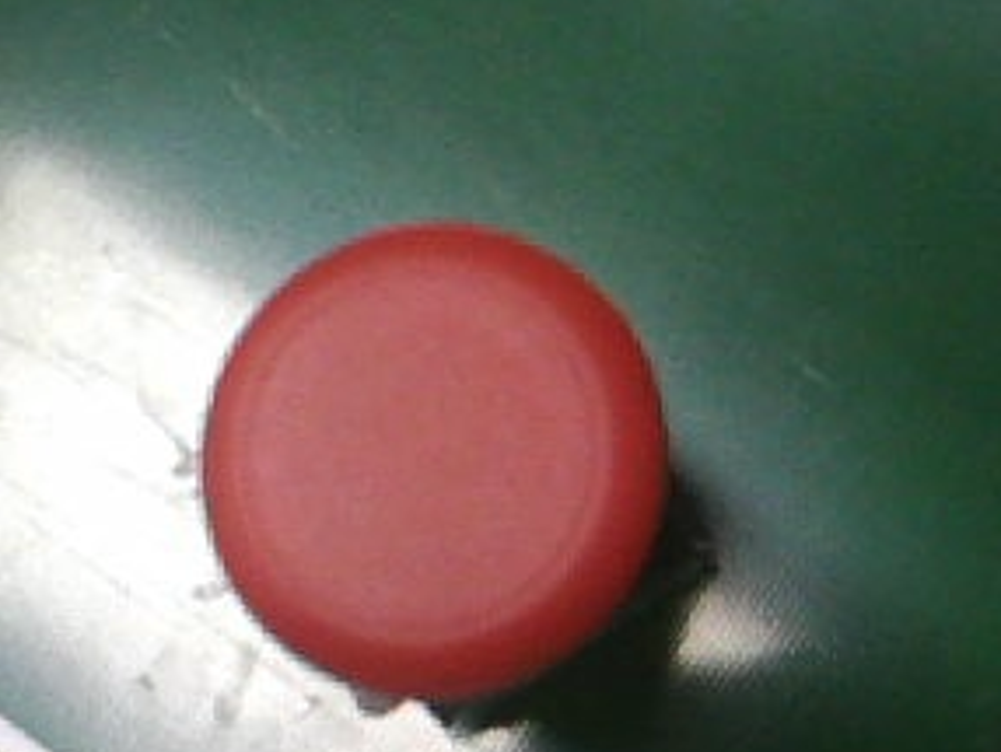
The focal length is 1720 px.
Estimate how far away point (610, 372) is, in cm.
12.7
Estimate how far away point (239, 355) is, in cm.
13.2
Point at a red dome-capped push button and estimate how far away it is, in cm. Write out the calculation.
Location: (435, 424)
Opposite edges: (333, 668), (541, 252)
Span in the image = √((541 - 333)² + (668 - 252)²) = 465 px
Actual span ≈ 3.5 cm
Distance from the camera = focal length × actual span / span in the image = 1720 × 3.5 / 465 = 12.9 cm
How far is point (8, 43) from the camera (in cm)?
22.9
